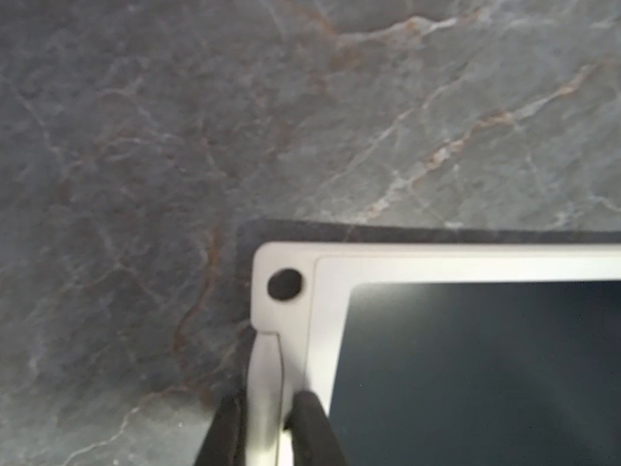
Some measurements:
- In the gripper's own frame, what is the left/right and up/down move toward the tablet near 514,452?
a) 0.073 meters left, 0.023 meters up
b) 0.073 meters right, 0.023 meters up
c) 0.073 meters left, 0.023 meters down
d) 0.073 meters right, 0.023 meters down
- d
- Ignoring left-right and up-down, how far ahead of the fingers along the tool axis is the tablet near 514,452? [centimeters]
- 0.5 centimeters.
